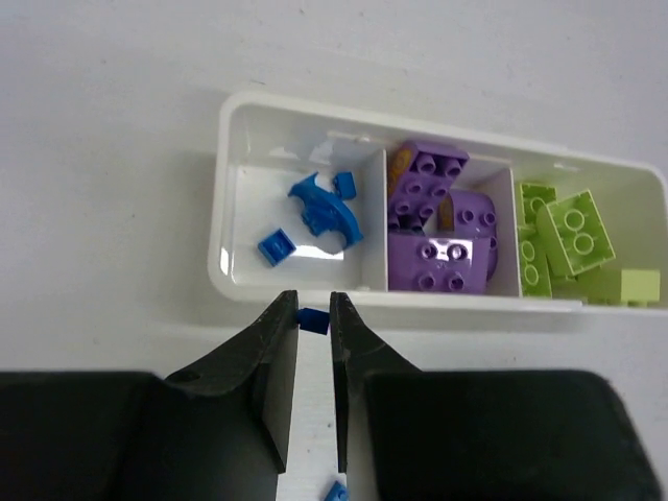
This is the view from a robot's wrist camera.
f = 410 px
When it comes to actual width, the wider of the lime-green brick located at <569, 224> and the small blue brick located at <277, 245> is the lime-green brick.
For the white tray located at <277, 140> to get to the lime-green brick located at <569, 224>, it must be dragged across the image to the right.
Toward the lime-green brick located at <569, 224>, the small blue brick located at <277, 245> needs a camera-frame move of 18.5 centimetres to the right, 1.4 centimetres up and 3.1 centimetres forward.
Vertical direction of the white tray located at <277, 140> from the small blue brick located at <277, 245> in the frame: up
